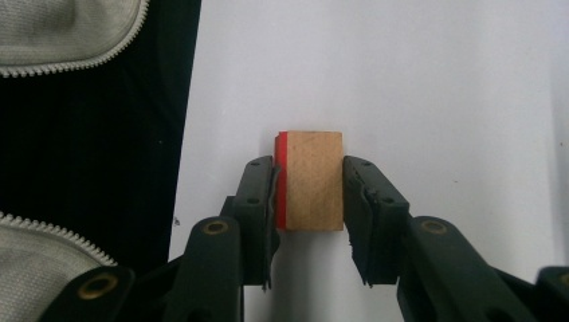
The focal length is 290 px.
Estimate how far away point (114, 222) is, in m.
0.17
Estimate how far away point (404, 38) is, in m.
0.13
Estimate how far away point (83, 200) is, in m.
0.16
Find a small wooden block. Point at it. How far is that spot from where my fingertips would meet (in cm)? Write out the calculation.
Where the fingertips would meet: pixel (307, 177), depth ≈ 11.2 cm
Small wooden block: pixel (309, 181), depth ≈ 8.8 cm
Ahead = object depth - fingertip depth = 8.8 - 11.2 = -2.4 cm
Right of the fingertips ≈ -0.1 cm
Down from the fingertips ≈ 0.0 cm
Distance = √(ahead² + right² + down²) = √((-2.4)² + (-0.1)² + 0.0²) = 2.4 cm
